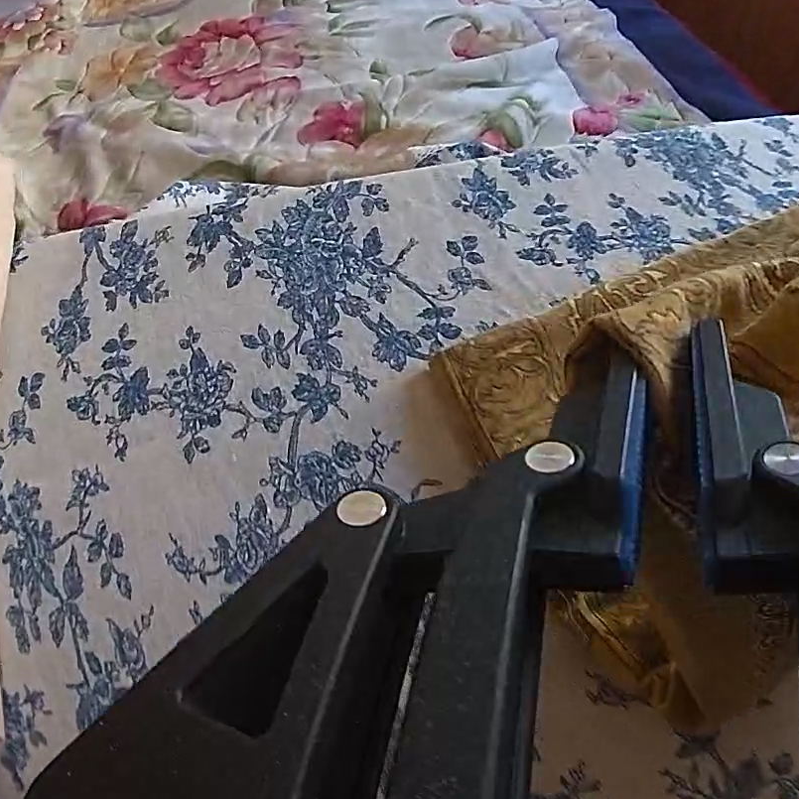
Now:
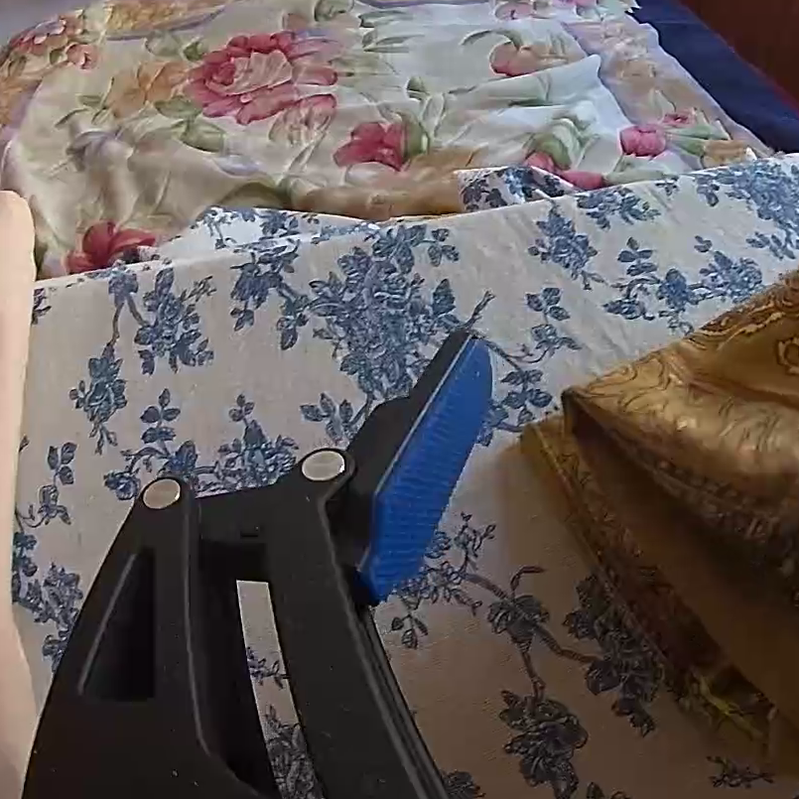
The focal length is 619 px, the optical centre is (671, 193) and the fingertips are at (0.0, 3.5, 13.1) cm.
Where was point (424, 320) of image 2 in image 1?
[353, 262]
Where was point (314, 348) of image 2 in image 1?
[255, 286]
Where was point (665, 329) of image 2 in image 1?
[572, 274]
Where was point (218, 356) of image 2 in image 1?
[172, 294]
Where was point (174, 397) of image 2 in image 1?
[131, 330]
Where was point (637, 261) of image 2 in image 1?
[552, 214]
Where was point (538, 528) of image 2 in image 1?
[439, 445]
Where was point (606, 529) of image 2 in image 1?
[497, 448]
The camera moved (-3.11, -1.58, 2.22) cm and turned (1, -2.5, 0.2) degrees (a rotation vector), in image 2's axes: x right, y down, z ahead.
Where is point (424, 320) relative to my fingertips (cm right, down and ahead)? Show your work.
Same point in image 1: (353, 262)
Lens distortion: large, but it has little effect on this depth
Corrected for the turn = (353, 262) rotated by (-1, 2.5, -0.2) degrees = (386, 272)
Disparity in y = 272 - 320 = -48 px
Pixels from centre = 272 - 193 = 79 px
Depth = (focal length · move down - pixels from centre · move ahead) / disparity = (619 · (-1.58) - 79 · 2.22) / (-48) = (-978.02 - 175.38) / (-48) = -1153.4 / (-48) = 24.0 cm
Right of the camera ≈ -10.3 cm
Down from the camera ≈ 5.3 cm
From the fingertips = (right, down, depth) - fingertips = (-10.3, 5.3, 24.0) - (0.0, 3.5, 13.1) = (-10.3, 1.8, 10.9) cm
Would the fingertips close on that exact spot? no
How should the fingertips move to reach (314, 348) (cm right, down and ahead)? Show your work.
Same point in image 1: (255, 286)
Lens distortion: too large to triangulate
Depth by eye ≈ 20.6 cm
Right of the camera ≈ -13.9 cm
Down from the camera ≈ 6.0 cm
From the fingertips = (right, down, depth) - fingertips = (-13.9, 6.0, 20.6) - (0.0, 3.5, 13.1) = (-13.9, 2.5, 7.5) cm
Would the fingertips close on that exact spot? no
